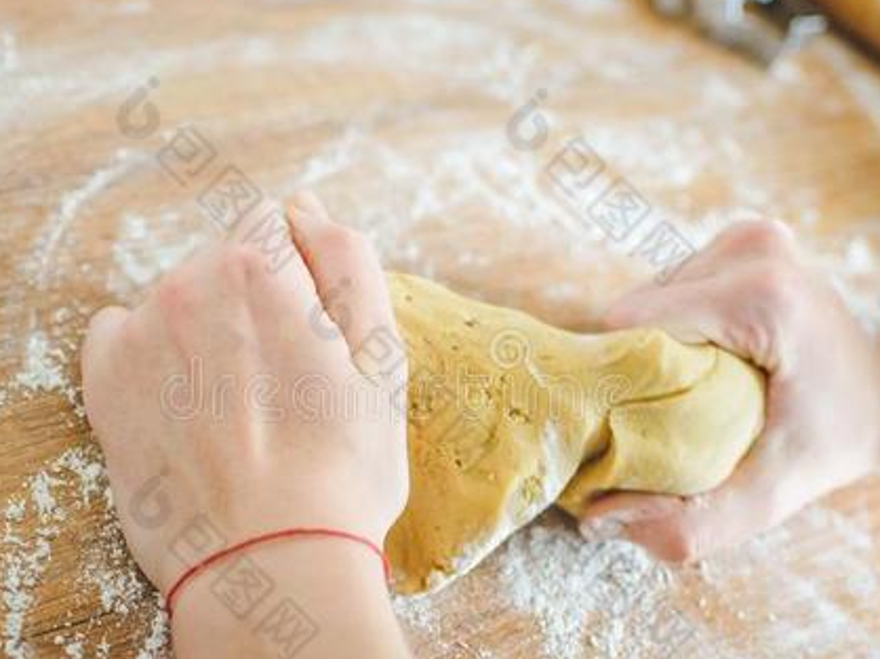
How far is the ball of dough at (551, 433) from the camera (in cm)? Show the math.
Edge pixels: (408, 423), (763, 423)
Real span ≈ 9.5 cm
Span in the image = 763 - 408 = 355 px
Focal length ≈ 1430 px
Depth = focal length · real span / span in the image = 1430 · 9.5 / 355 = 38.3 cm
